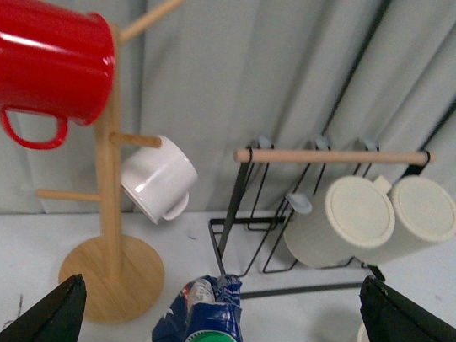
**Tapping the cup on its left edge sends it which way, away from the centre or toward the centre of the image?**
Toward the centre

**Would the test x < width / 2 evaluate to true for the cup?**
Yes

